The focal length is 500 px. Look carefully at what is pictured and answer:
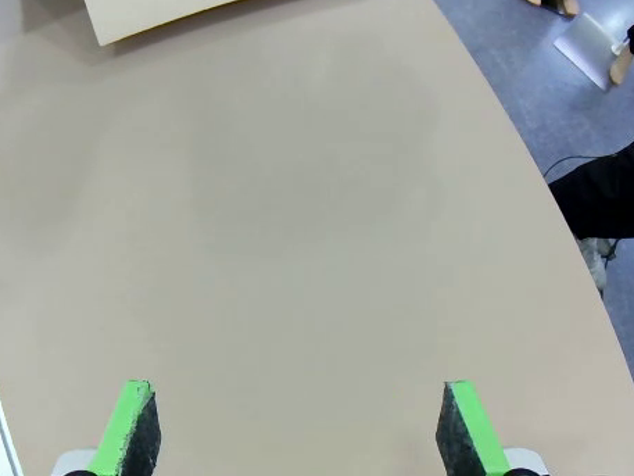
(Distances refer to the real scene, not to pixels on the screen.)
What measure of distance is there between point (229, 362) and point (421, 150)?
0.284 metres

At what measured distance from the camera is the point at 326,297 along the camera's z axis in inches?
17.60

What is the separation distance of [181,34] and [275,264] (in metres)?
0.291

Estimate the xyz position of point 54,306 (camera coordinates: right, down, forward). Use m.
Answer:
(-0.243, 0.060, 0.418)

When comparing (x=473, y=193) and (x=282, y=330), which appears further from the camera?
(x=473, y=193)

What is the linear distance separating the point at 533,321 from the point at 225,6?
488 millimetres

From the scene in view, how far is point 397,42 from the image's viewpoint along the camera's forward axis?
543mm

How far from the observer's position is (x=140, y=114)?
0.480 meters

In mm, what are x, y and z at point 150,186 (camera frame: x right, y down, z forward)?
(-160, -51, 464)

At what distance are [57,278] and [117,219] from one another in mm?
80

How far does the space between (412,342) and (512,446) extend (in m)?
0.142

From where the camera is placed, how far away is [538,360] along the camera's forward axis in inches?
17.67

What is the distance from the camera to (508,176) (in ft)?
1.672

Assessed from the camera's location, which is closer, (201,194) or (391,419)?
(391,419)

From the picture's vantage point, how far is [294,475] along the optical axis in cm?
39.4

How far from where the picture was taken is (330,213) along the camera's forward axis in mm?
474

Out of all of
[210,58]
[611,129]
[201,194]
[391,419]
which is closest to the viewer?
[391,419]

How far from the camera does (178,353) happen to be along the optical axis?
417 millimetres

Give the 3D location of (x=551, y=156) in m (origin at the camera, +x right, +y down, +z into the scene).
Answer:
(0.791, -0.286, 1.554)

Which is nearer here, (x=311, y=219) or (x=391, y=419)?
(x=391, y=419)

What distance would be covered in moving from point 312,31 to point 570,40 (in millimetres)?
1709

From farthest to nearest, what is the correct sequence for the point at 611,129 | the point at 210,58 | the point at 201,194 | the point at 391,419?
the point at 611,129
the point at 210,58
the point at 201,194
the point at 391,419

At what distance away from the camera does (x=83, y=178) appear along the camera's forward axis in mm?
461
